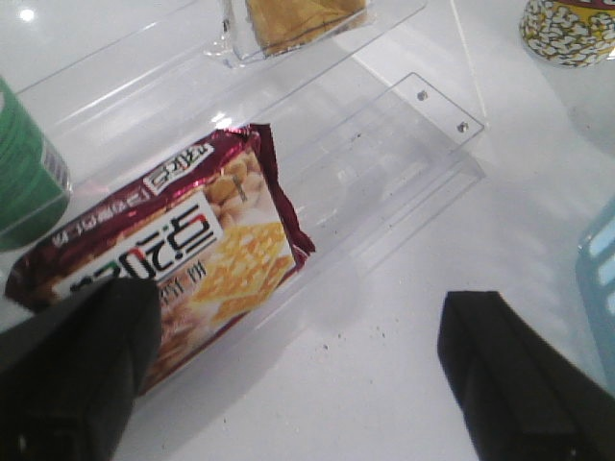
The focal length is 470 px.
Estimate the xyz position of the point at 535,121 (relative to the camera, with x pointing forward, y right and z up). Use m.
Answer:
(0.415, 0.199, 0.077)

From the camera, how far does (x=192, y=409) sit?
30.3 centimetres

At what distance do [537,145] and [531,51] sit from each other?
0.365 feet

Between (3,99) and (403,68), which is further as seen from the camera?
(403,68)

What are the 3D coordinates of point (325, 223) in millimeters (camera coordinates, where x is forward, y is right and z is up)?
(367, 13, -11)

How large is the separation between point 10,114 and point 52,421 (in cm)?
18.1

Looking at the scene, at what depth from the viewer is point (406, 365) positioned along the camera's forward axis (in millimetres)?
315

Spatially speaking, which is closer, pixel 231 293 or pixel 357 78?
pixel 231 293

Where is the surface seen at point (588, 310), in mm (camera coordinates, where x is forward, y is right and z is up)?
(331, 195, -71)

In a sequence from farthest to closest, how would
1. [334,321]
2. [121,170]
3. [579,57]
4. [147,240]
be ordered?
1. [579,57]
2. [121,170]
3. [334,321]
4. [147,240]

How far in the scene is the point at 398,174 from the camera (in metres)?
0.390

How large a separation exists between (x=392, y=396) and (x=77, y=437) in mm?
271

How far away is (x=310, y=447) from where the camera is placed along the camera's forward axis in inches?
11.52

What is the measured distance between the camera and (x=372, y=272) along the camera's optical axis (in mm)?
348

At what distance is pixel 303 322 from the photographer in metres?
0.329

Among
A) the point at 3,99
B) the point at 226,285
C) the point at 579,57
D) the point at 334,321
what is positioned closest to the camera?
the point at 3,99

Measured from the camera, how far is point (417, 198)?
378 mm

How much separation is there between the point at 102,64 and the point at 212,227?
28.6 cm

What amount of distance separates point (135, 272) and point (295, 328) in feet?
0.430

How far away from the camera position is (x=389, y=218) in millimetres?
370

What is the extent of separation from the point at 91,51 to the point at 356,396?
396 mm

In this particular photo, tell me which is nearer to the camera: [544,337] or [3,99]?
[3,99]

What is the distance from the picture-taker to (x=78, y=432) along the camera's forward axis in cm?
6.6
